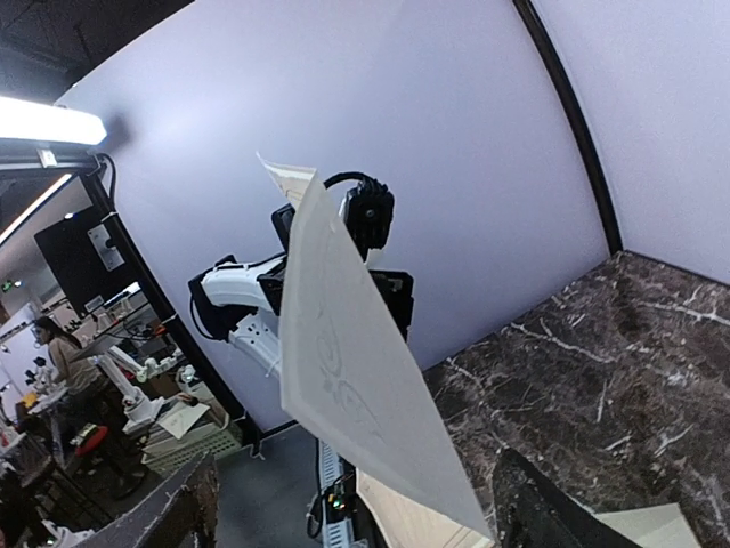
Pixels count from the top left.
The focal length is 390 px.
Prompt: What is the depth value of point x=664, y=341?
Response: Its depth is about 504 millimeters.

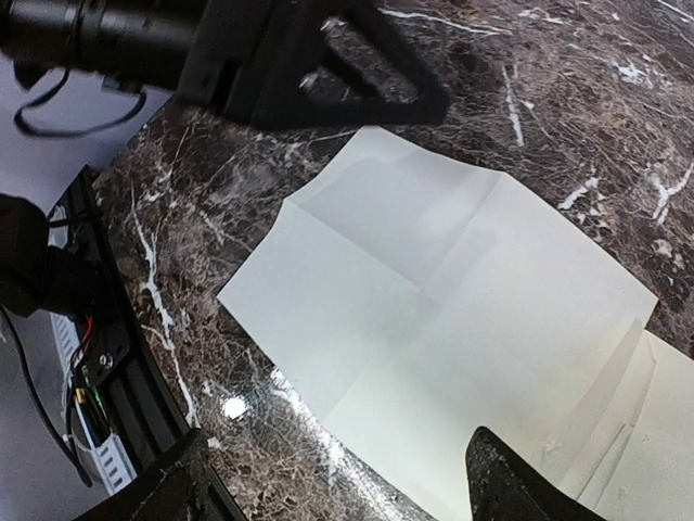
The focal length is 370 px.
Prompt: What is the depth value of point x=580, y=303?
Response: Its depth is about 189 millimeters.

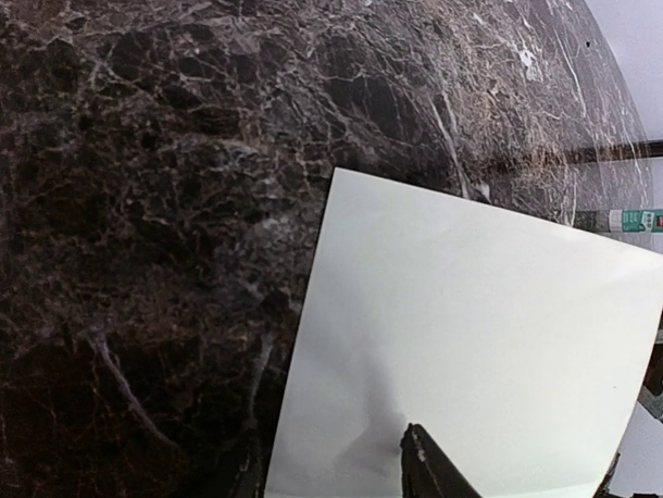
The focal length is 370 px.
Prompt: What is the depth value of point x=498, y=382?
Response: Its depth is about 95 millimeters.

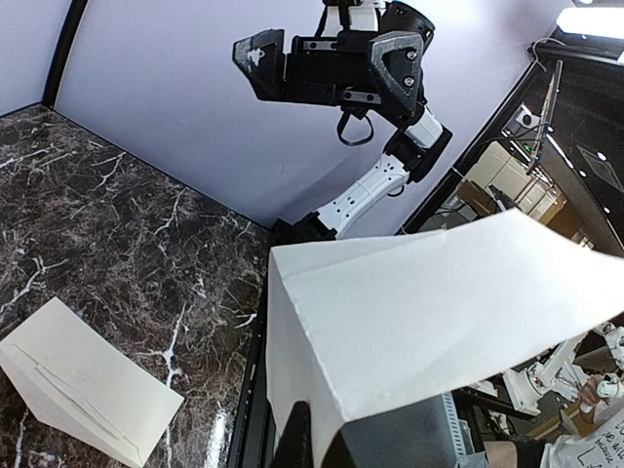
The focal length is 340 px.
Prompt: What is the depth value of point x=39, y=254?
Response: Its depth is about 380 millimeters.

